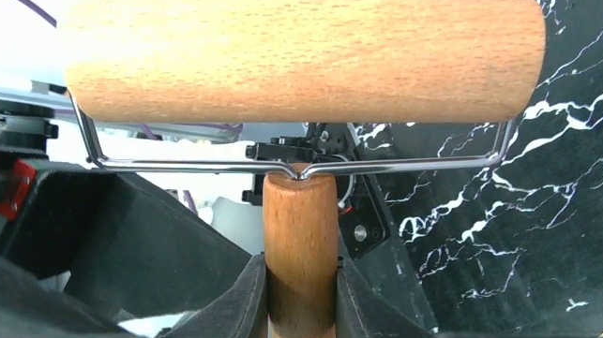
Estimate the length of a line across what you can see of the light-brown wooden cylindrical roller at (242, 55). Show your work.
Physical size ≈ 10.3 cm
Endpoints: (65, 56), (542, 55)
Size in the image = √((542 − 65)² + (56 − 55)²) = 477 px
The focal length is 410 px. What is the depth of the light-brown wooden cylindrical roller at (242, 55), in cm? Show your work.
Depth = focal length × physical size ÷ size in the image = 410 × 10.3 ÷ 477 = 8.9 cm
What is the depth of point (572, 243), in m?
0.31
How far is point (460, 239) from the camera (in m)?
0.39
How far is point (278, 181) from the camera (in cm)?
11.5
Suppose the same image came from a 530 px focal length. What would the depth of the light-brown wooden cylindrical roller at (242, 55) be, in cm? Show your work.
Depth = focal length × physical size ÷ size in the image = 530 × 10.3 ÷ 477 = 11.4 cm
